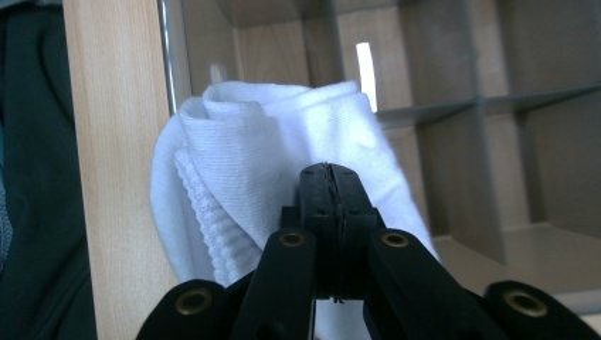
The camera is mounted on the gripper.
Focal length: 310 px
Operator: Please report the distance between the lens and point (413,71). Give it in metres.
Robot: 0.184 m
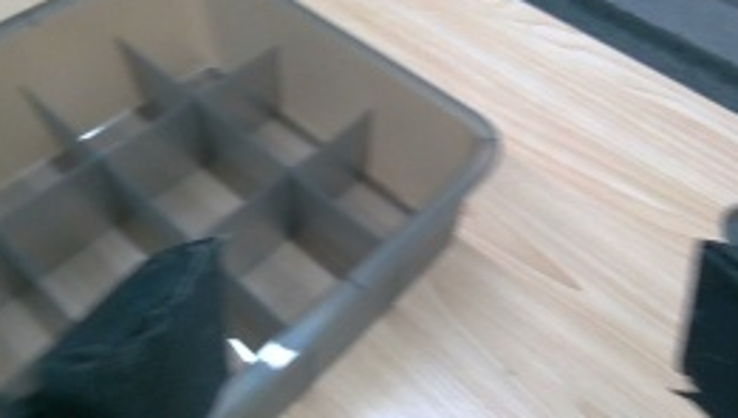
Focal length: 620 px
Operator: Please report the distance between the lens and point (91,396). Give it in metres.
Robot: 0.063 m
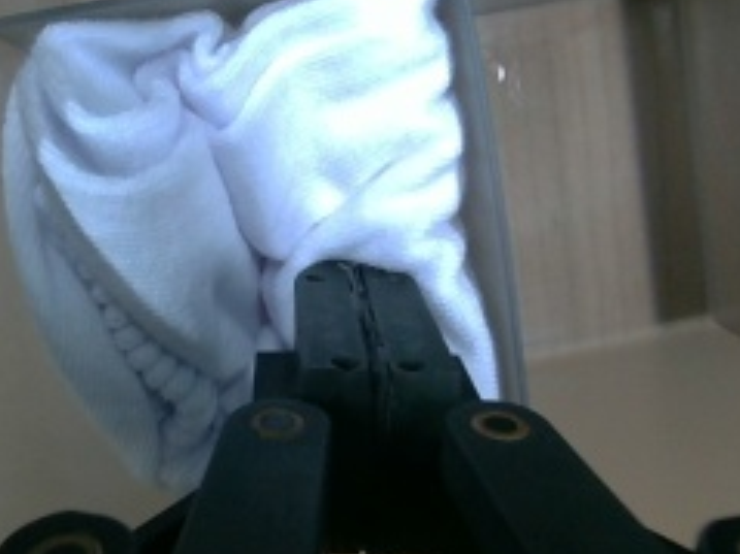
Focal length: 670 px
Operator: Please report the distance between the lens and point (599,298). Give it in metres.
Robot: 0.146 m
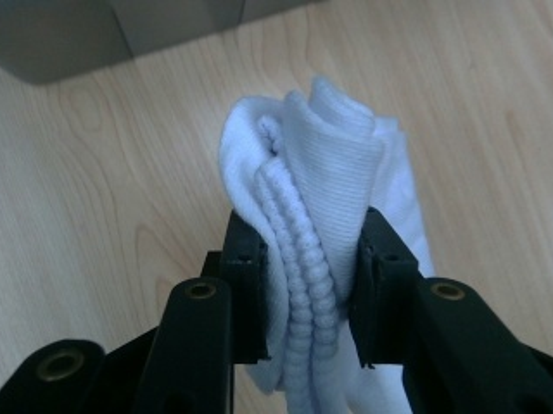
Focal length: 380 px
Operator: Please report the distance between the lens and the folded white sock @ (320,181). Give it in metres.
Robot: 0.088 m
